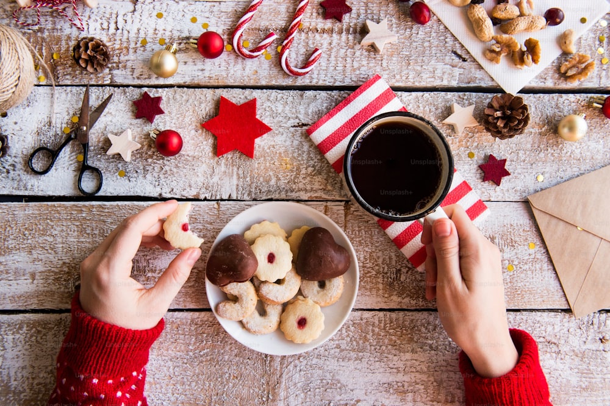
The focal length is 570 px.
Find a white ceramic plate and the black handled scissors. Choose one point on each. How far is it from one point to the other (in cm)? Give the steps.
White ceramic plate: pixel (288, 224), depth: about 59.6 cm
Black handled scissors: pixel (78, 137), depth: about 60.3 cm
Gap in the image plane: about 24.1 cm
Depth gap = 60.3 - 59.6 = 0.7 cm
Straight-line distance = sqrt(gap in the image plane^2 + depth gap^2) = sqrt(24.1^2 + 0.7^2) = 24.1 cm
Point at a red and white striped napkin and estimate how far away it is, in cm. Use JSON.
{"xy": [338, 142], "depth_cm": 60.5}
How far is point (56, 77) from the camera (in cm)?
62.2
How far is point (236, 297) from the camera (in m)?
0.58
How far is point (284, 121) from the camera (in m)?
0.62
